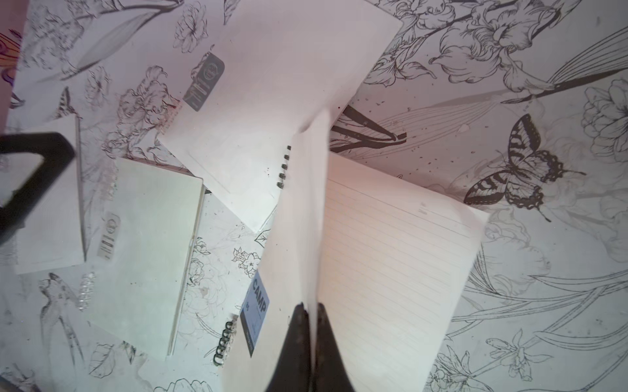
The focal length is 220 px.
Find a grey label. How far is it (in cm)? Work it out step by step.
Pixel: (212, 68)
Endpoints: (189, 105), (218, 58)
Size in the image = sqrt((218 - 189)^2 + (105 - 58)^2) = 55 px
True size: about 6.5 cm
Depth = focal length * true size / size in the image = 220 * 6.5 / 55 = 26.0 cm
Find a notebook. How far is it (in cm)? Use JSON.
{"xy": [288, 63], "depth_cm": 25.1}
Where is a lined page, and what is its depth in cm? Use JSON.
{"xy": [402, 236], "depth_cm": 21.5}
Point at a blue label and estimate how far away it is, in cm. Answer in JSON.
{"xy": [256, 297], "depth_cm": 24.9}
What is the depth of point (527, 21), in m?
0.202
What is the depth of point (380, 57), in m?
0.230
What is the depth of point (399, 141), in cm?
22.4
